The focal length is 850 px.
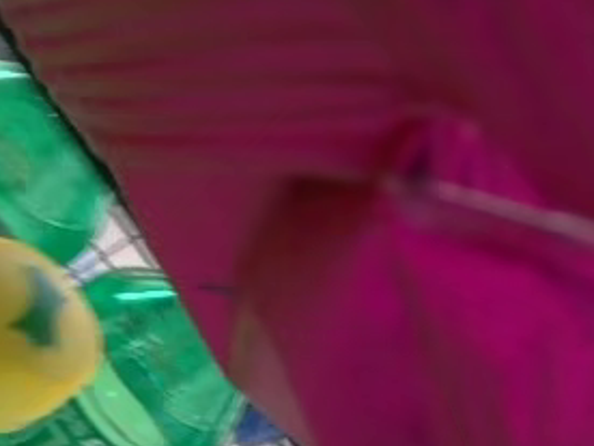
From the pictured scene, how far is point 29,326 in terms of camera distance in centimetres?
14.6

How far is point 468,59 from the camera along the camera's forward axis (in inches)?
2.27

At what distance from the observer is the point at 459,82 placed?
0.192ft

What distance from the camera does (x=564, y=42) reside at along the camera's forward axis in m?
0.056

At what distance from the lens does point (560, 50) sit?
56mm

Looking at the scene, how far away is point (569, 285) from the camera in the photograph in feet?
0.186

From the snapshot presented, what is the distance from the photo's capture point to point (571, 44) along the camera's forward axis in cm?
5.6

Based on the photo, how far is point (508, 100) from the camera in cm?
5.8

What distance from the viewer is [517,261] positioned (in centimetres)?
5.6
